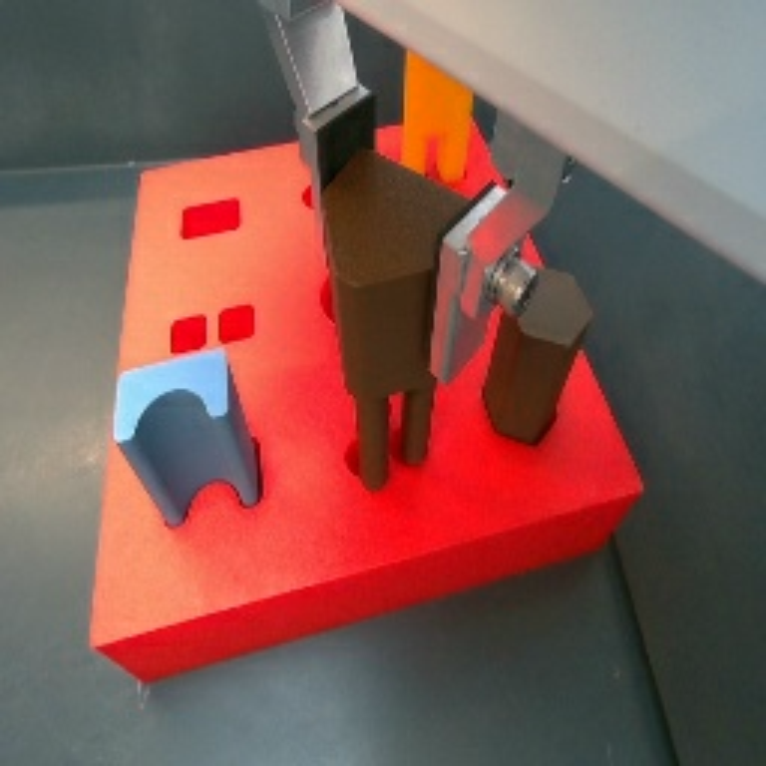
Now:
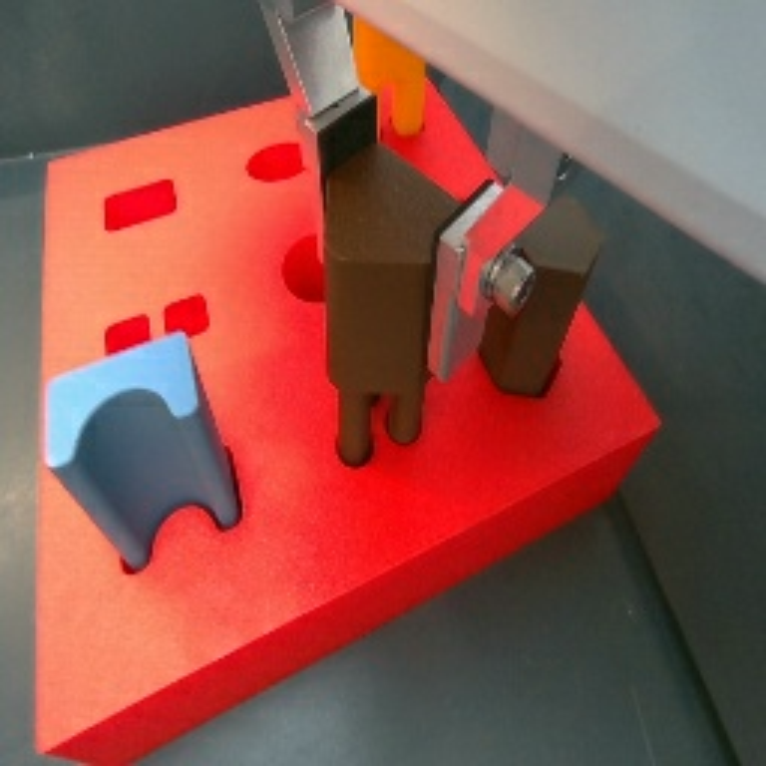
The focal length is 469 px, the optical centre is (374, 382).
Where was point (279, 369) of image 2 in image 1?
[307, 380]
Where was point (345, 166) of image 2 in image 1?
moved
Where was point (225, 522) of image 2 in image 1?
[247, 502]
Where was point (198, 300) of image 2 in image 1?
[248, 309]
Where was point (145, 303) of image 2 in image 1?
[205, 306]
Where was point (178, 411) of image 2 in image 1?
[213, 412]
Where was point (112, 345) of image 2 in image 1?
[176, 336]
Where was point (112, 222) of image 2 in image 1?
[186, 232]
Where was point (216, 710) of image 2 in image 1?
[228, 654]
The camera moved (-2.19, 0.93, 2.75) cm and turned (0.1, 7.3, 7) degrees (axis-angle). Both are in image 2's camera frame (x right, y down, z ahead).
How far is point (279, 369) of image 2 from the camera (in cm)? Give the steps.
In image 1: (307, 380)
Lens distortion: small
With the camera's turn undone = (307, 380) rotated by (-0.1, -7.3, -7) degrees = (245, 393)
Parallax in x = 245 − 279 = -34 px
Pixels from centre = 245 − 374 = -129 px
Depth = (focal length × move right − pixels from centre × move ahead) / parallax = (469 × (-2.19) − (-129) × 2.75) / (-34) = (-1027.11 − (-354.75)) / (-34) = -672.36 / (-34) = 19.8 cm
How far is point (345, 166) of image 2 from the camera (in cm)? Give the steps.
In image 1: it moved, so can't triangulate
Depth ≈ 13.7 cm
